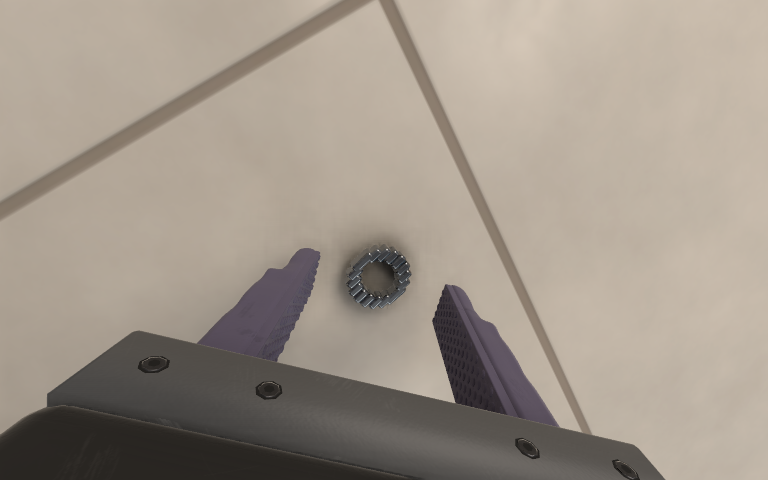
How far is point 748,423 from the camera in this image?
336 millimetres

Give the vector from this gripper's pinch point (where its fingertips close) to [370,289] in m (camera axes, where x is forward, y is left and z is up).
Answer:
(0.026, 0.005, -0.005)

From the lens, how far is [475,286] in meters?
0.233

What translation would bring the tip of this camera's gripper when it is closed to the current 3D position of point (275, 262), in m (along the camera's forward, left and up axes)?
(0.018, 0.060, 0.012)

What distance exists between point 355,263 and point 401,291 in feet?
0.109

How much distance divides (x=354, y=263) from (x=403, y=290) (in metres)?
0.034

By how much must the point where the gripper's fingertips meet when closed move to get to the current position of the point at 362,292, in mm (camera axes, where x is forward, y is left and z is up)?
(18, 9, -5)

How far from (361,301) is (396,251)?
1.44 inches

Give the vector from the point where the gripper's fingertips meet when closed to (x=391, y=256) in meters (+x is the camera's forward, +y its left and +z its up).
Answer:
(0.015, -0.008, 0.016)

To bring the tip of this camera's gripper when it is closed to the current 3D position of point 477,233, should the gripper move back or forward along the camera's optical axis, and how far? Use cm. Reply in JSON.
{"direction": "forward", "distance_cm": 3.8}

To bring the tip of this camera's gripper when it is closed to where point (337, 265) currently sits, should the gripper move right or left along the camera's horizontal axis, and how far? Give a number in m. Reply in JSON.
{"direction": "left", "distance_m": 0.025}

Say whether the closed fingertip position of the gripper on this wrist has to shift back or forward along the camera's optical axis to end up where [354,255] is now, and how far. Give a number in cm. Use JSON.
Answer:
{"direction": "forward", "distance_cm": 2.6}

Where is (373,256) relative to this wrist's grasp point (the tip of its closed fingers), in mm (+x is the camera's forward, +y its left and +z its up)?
(13, 3, 16)

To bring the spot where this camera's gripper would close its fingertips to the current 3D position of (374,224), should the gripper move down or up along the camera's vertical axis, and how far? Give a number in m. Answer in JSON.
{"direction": "up", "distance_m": 0.035}

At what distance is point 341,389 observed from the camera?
0.224 feet

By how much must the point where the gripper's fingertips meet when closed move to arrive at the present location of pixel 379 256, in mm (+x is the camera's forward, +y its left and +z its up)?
(13, -1, 16)

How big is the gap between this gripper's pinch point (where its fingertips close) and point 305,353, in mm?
77

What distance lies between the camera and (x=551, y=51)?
0.199 metres

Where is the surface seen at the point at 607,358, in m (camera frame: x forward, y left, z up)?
(0.275, -0.179, -0.095)

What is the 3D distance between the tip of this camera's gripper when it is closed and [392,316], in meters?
0.050
